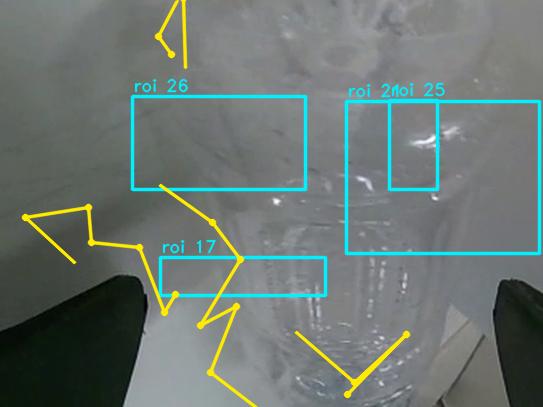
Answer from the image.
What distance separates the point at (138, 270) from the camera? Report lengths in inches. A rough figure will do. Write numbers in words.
Seven inches.

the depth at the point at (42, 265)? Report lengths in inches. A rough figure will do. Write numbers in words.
Six inches.

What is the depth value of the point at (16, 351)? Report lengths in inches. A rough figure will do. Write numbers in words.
Four inches.

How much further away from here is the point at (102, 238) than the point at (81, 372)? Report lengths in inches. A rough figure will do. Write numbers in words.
One inch.

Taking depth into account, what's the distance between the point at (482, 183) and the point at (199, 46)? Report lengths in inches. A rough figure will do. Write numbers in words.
Four inches.

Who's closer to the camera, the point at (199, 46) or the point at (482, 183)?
The point at (199, 46).

